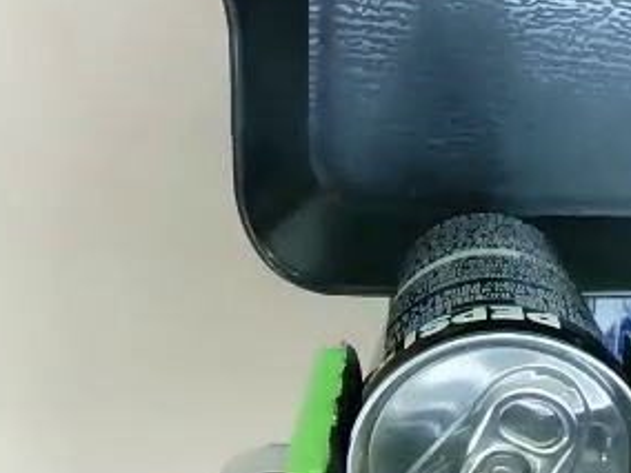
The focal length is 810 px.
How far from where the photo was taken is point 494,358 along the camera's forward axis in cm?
12.8

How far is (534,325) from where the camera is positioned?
0.129 meters

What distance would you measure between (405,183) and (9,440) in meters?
0.365

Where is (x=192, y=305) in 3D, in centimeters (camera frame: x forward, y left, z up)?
(46.1, 7.1, -4.0)

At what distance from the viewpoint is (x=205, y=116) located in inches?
16.81

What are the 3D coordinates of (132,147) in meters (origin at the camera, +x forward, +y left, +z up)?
(0.436, 0.102, 0.047)

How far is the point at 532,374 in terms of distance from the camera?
0.417ft

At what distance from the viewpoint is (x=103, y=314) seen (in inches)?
18.47

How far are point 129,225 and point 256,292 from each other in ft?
0.265

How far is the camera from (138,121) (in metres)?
0.431

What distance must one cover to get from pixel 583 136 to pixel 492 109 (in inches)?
1.31

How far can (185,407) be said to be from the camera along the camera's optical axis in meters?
0.483

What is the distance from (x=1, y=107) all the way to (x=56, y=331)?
0.451ft

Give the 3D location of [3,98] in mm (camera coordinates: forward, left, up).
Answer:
(436, 181, 75)

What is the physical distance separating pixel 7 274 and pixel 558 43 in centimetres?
35.5

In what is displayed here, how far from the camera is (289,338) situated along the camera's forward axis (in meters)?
0.462

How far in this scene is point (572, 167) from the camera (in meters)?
0.268
